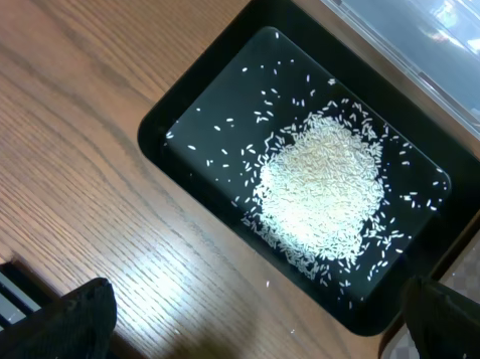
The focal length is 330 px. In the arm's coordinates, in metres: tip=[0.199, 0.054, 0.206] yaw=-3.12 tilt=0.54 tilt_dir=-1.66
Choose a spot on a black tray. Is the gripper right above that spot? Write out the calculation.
Black tray: at (269, 38)
Going straight down, the gripper lands at: (240, 232)
Offset right in the picture ~ 0.026 m
Offset up in the picture ~ 0.190 m
Picture right, in the arm's axes = (cos(yaw), sin(yaw)) = (cos(-3.12), sin(-3.12)) = (-1.000, -0.022)
Picture up, in the arm's axes = (-sin(yaw), cos(yaw)) = (0.022, -1.000)
Move = offset right * picture right + offset up * picture up = 0.026 * (-1.000, -0.022) + 0.190 * (0.022, -1.000) = (-0.022, -0.191) m
Target = tip + move = (0.199, 0.054) + (-0.022, -0.191) = (0.177, -0.137) m
Distance to move = sqrt((-0.022)**2 + (-0.191)**2) = 0.192 m
Lined up (within 0.02 m)? 0.192 >= 0.02, so no
